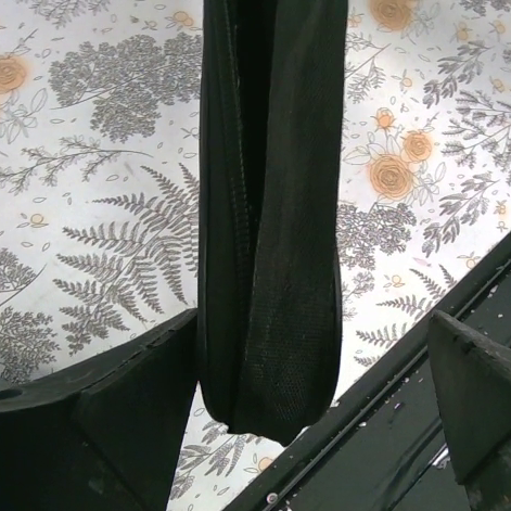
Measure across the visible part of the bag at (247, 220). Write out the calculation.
Actual size ≈ 3.6 cm
Endpoints: (201, 220), (334, 222)
Apparent size = √((334 − 201)² + (222 − 220)²) = 133 px
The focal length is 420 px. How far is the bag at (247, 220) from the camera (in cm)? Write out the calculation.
Depth = focal length × actual size ÷ apparent size = 420 × 3.6 ÷ 133 = 11.4 cm
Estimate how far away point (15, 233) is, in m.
0.29
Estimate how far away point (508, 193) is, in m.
0.40
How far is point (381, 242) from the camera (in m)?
0.36
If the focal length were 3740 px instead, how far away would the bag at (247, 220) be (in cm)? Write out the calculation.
Depth = focal length × actual size ÷ apparent size = 3740 × 3.6 ÷ 133 = 101.2 cm
